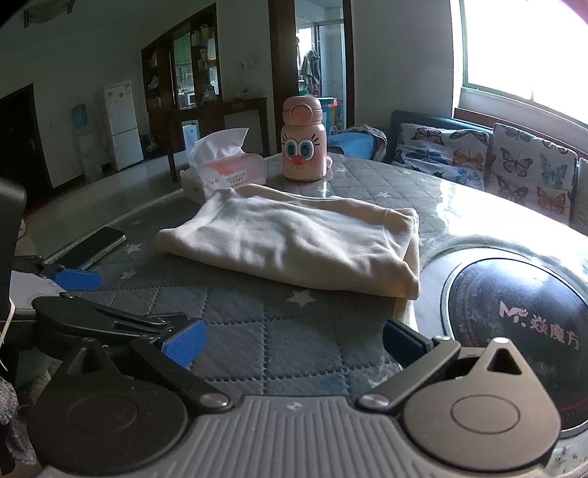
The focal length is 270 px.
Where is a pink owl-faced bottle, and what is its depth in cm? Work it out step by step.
Location: (305, 160)
Endpoints: (281, 139), (326, 137)
Apparent size = sqrt((326 - 281)^2 + (139 - 137)^2) = 45 px
True size: about 7.9 cm
Depth = focal length * true size / apparent size = 270 * 7.9 / 45 = 47.4 cm
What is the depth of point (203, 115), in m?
2.769
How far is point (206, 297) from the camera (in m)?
0.245
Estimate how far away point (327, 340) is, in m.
0.200
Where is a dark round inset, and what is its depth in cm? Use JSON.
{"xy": [513, 299], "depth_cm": 21.6}
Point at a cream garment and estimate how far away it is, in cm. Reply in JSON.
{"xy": [313, 243], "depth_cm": 26.3}
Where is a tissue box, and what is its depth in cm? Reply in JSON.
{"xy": [233, 171], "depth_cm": 41.7}
